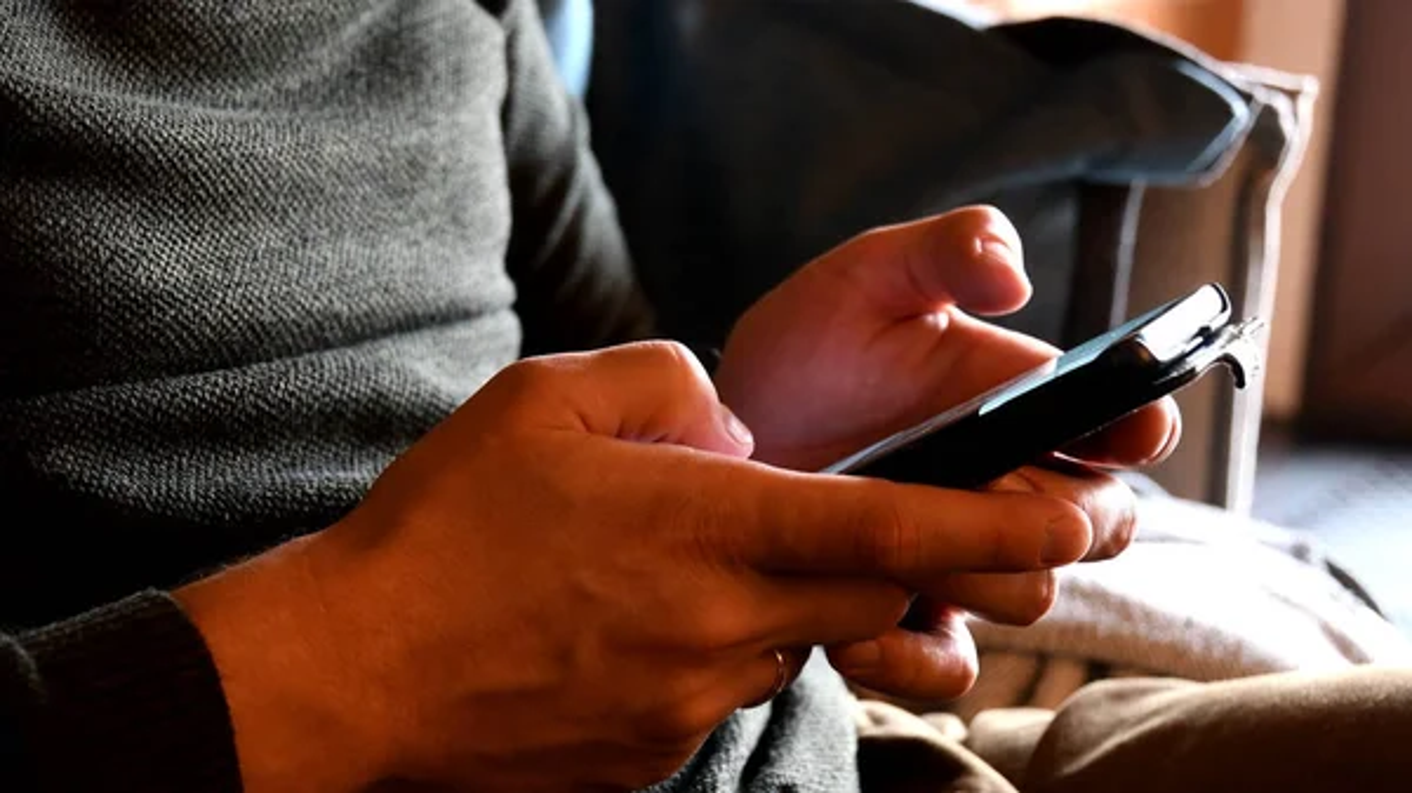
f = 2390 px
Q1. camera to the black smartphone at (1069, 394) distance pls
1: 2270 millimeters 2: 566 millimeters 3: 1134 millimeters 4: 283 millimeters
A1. 2

